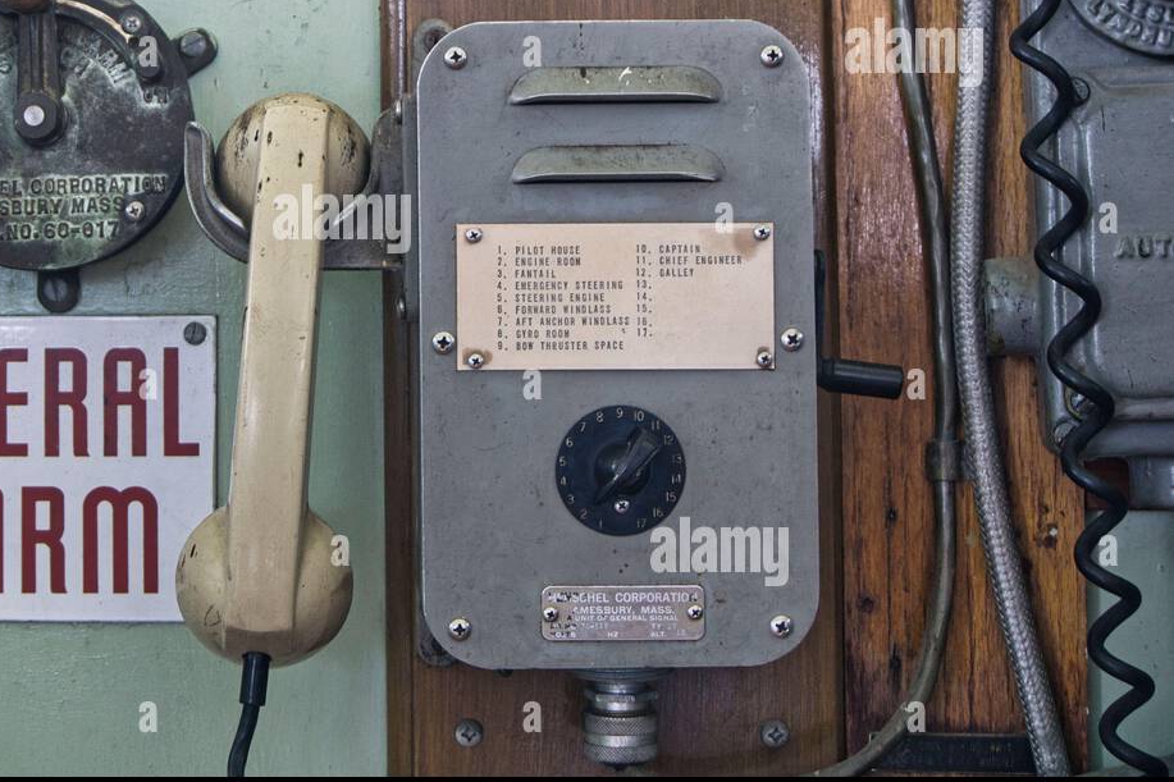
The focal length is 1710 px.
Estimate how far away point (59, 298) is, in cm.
79.9
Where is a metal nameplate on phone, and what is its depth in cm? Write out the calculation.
Position in the image: (613, 293)
Edge pixels: (457, 297), (773, 293)
Span in pixels = sqrt((773 - 457)^2 + (297 - 293)^2) = 316 px
Real span ≈ 12.4 cm
Distance from the camera = focal length * real span / span in pixels = 1710 * 12.4 / 316 = 67.1 cm
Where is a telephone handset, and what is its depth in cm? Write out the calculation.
Position in the image: (265, 508)
Edge pixels: (246, 742), (296, 94)
Span in pixels = sqrt((296 - 246)^2 + (742 - 94)^2) = 650 px
Real span ≈ 26.0 cm
Distance from the camera = focal length * real span / span in pixels = 1710 * 26.0 / 650 = 68.4 cm
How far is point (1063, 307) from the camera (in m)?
0.745
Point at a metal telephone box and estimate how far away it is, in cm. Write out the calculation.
Position in the image: (615, 350)
Edge pixels: (606, 26), (625, 759)
Span in pixels = sqrt((625 - 606)^2 + (759 - 26)^2) = 733 px
Real span ≈ 29.0 cm
Distance from the camera = focal length * real span / span in pixels = 1710 * 29.0 / 733 = 67.7 cm
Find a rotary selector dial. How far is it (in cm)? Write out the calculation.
Position in the image: (620, 470)
Edge pixels: (562, 499), (679, 440)
Span in pixels = sqrt((679 - 562)^2 + (499 - 440)^2) = 131 px
Real span ≈ 5.1 cm
Distance from the camera = focal length * real span / span in pixels = 1710 * 5.1 / 131 = 66.6 cm
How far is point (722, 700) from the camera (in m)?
0.774
